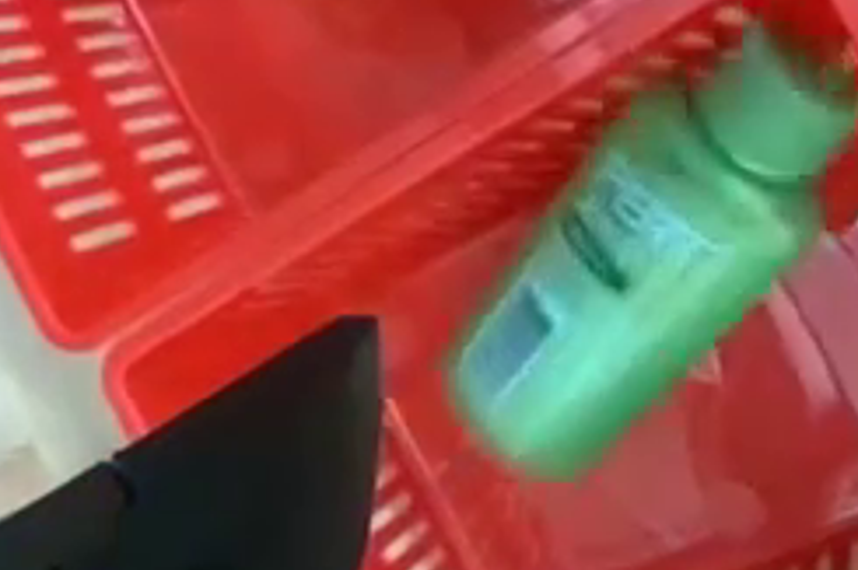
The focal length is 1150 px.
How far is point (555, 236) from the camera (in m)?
0.202
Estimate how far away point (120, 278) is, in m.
0.225
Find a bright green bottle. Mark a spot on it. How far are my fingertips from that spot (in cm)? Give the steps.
Where the fingertips would meet: pixel (679, 380), depth ≈ 10.9 cm
Bright green bottle: pixel (642, 274), depth ≈ 19.0 cm
Forward = object depth - fingertip depth = 19.0 - 10.9 = 8.1 cm
Right of the fingertips ≈ 0.2 cm
Down from the fingertips ≈ -0.4 cm
Distance = √(forward² + right² + down²) = √(8.1² + 0.2² + (-0.4)²) = 8.1 cm
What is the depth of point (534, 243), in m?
0.208
